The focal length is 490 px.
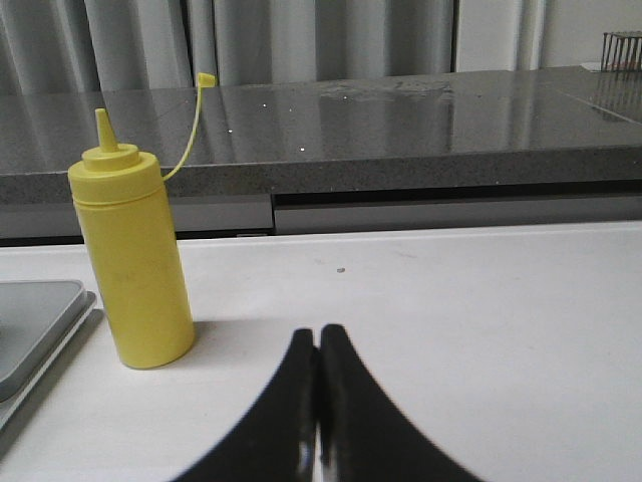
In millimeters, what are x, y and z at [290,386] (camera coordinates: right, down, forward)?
(-5, 27, 85)

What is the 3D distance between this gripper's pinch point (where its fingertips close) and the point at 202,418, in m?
0.267

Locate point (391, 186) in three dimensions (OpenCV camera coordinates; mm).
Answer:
(86, -50, 572)

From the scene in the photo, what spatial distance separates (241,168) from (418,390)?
1.062 ft

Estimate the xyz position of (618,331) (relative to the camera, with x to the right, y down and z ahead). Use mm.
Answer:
(245, 83, 406)

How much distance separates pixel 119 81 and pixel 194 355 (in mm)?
946

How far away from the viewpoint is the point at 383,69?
3.679 feet

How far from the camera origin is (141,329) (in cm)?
38.1

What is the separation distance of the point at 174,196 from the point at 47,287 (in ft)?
0.591

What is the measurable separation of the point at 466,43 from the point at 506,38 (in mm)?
83

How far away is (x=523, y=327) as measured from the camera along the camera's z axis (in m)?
0.418

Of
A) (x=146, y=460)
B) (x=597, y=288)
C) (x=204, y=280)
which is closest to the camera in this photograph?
(x=146, y=460)

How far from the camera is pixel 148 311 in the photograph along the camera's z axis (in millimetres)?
376

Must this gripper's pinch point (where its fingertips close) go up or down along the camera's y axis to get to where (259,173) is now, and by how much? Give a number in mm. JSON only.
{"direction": "up", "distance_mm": 97}

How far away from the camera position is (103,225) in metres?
0.340

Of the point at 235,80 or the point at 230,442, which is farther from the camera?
the point at 235,80

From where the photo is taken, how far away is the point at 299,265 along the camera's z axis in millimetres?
541

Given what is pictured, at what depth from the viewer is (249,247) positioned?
1.929 ft

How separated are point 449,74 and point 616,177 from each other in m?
0.593

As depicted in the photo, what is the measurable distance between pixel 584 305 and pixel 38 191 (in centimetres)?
59.6

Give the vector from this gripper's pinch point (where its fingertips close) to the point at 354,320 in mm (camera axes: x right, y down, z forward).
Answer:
(30, 50, 327)

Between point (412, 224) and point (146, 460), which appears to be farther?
point (412, 224)

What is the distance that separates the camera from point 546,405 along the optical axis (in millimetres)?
341

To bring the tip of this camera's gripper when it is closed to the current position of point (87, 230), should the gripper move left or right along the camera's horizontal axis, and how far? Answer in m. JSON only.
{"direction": "left", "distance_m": 0.163}

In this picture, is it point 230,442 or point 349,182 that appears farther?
point 349,182

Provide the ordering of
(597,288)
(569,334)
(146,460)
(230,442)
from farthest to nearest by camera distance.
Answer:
(597,288)
(569,334)
(146,460)
(230,442)

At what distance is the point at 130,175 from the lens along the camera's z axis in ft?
1.102
